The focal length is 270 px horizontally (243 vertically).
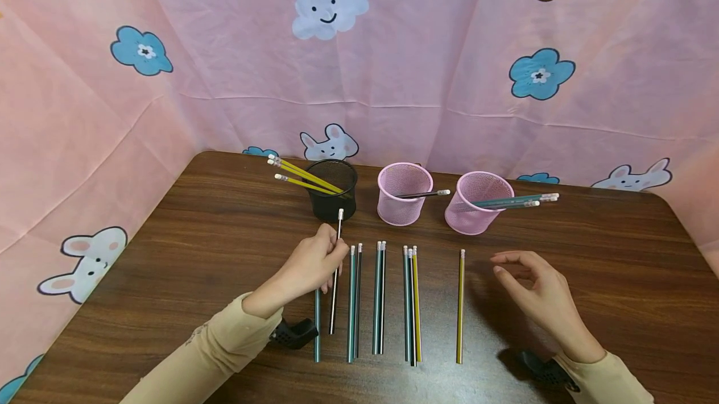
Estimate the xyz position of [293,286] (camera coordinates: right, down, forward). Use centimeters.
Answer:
(-7.4, 10.6, 31.1)

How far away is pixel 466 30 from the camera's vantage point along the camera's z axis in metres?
0.352

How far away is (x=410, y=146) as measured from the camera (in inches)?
21.18

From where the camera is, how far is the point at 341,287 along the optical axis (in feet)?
1.403

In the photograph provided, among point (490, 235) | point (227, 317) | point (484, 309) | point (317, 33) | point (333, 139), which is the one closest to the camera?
point (227, 317)

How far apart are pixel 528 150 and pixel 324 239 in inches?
16.43

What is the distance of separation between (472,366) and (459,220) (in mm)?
251

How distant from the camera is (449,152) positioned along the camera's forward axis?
0.530 m

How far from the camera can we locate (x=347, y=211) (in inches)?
20.53

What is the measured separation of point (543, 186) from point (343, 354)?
0.521 metres

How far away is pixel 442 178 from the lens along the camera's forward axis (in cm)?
59.0

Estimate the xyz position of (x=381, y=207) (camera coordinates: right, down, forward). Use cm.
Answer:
(4.0, 1.0, 49.4)

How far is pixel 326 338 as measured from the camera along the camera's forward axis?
1.270ft

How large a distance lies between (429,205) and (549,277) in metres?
0.246

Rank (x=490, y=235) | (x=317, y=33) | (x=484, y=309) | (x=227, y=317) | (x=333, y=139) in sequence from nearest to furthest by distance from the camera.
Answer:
(x=227, y=317) < (x=317, y=33) < (x=484, y=309) < (x=490, y=235) < (x=333, y=139)

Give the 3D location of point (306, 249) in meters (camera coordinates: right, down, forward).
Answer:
(-0.065, 0.065, 0.343)

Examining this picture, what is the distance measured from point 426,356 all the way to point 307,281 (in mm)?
207

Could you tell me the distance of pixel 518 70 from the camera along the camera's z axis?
0.384 metres

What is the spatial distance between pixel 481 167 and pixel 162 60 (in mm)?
612

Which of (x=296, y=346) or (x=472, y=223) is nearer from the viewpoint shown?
(x=296, y=346)

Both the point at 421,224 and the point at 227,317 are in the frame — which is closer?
the point at 227,317

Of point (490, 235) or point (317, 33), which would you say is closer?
point (317, 33)

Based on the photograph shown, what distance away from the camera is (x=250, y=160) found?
612 mm
